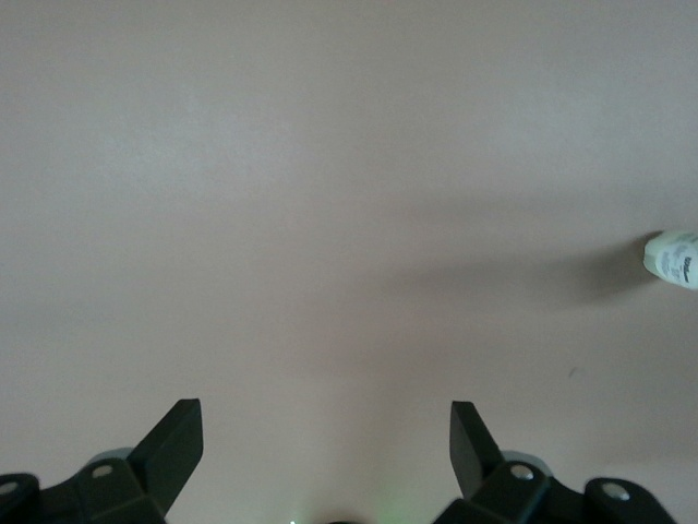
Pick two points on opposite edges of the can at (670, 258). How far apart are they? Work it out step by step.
Actual span ≈ 7.6 cm
Opposite edges: (670, 231), (670, 283)
Span in pixels = 283 - 231 = 52 px
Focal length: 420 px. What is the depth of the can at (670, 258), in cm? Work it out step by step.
Depth = focal length * actual span / span in pixels = 420 * 7.6 / 52 = 61.4 cm
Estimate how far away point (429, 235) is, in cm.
60.9
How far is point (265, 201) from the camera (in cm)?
59.0
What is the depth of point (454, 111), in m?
0.574
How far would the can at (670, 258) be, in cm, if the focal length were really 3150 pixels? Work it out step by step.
Depth = focal length * actual span / span in pixels = 3150 * 7.6 / 52 = 460.4 cm
